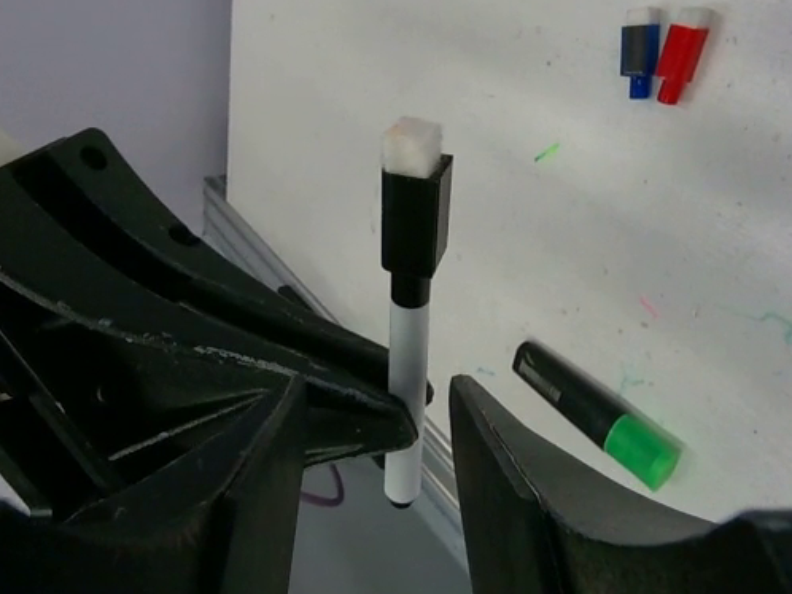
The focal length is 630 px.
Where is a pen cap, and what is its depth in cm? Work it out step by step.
Pixel: (635, 443)
Endpoints: (626, 469), (657, 431)
Apparent size = √((657 - 626)² + (469 - 431)²) = 49 px
Physical size ≈ 2.6 cm
Distance = focal length · physical size / apparent size = 630 · 2.6 / 49 = 33.4 cm
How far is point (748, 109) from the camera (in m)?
0.255
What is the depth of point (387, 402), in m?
0.148
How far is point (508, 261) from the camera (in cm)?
38.6
